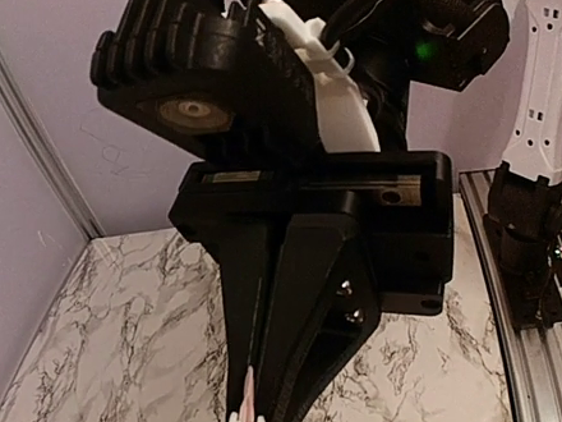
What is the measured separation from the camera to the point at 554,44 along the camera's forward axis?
0.342 m

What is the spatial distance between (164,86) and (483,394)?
1.439 feet

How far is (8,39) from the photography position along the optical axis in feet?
2.029

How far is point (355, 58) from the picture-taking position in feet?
0.623

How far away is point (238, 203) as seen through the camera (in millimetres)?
146

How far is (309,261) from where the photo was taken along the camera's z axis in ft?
0.414

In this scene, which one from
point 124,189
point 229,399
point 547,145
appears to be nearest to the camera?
point 229,399

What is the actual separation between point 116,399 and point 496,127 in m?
0.685

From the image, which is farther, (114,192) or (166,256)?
(114,192)

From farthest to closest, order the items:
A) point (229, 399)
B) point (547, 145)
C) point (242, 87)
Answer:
point (547, 145), point (229, 399), point (242, 87)

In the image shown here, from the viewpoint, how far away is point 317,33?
0.342 ft

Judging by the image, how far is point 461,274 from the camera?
1.705 ft

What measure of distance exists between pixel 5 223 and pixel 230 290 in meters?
0.689

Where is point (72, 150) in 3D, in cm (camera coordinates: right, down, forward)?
(-39.4, -12.1, 74.8)

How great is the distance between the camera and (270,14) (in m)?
0.088

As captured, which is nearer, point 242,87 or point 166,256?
point 242,87

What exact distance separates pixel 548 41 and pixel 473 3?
0.739ft

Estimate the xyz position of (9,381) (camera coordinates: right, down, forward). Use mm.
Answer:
(-444, 270, 567)

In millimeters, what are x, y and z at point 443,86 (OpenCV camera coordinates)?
(87, -68, 214)

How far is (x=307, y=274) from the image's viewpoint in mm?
125

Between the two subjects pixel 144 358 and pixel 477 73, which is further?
pixel 144 358

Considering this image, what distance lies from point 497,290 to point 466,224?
133 mm

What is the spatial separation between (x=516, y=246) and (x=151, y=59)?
484 mm
